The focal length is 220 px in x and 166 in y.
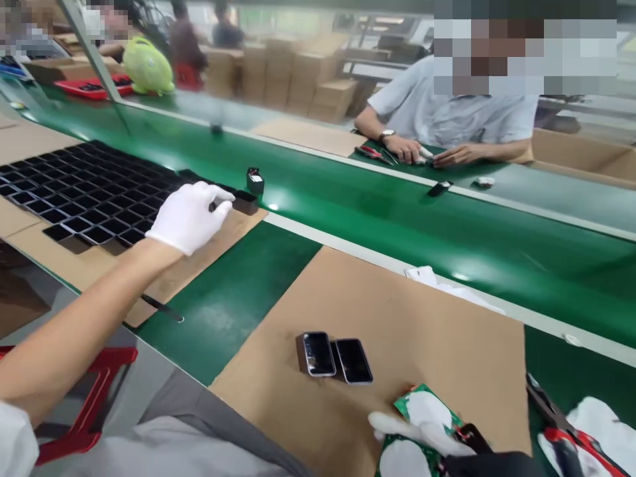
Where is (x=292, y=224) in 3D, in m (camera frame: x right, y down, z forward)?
(-0.058, -0.041, 0.492)

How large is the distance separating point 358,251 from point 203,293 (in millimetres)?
309

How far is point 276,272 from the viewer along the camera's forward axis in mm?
391

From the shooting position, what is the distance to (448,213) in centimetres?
70.7

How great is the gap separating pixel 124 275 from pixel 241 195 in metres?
0.316

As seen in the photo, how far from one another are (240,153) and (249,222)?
482 millimetres

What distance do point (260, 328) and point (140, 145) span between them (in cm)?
137.2

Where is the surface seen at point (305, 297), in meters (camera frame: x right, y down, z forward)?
(-0.023, 0.129, 0.368)

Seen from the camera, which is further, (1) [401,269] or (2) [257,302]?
(1) [401,269]

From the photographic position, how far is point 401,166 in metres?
0.824

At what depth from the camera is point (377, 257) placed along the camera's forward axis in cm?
47.3

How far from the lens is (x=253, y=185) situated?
0.532 metres

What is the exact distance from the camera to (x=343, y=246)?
18.63 inches

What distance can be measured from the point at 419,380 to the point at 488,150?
2.878 feet

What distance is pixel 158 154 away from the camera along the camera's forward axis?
0.956 meters

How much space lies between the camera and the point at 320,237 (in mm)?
478

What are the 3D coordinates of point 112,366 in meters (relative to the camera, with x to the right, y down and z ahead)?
(-0.740, 0.630, 0.661)

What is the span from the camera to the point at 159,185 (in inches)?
16.86

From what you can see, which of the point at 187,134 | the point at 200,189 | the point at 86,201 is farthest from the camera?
the point at 187,134

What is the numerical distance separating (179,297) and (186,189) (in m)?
0.226

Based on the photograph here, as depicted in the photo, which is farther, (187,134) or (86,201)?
(187,134)

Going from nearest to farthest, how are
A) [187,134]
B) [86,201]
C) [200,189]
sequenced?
[200,189] → [86,201] → [187,134]

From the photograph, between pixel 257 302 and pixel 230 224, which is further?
pixel 230 224
